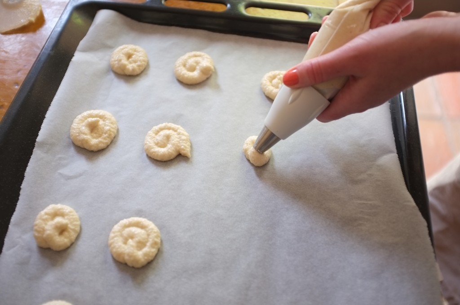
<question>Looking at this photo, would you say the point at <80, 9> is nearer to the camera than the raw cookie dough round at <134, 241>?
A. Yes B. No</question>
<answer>B.</answer>
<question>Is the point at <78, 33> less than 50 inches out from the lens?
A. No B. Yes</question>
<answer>B.</answer>
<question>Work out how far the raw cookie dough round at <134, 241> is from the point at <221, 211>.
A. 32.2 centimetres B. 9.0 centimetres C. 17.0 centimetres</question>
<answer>B.</answer>
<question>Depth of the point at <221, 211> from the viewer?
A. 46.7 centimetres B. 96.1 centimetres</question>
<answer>A.</answer>
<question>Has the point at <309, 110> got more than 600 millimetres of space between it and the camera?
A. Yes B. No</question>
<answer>B.</answer>
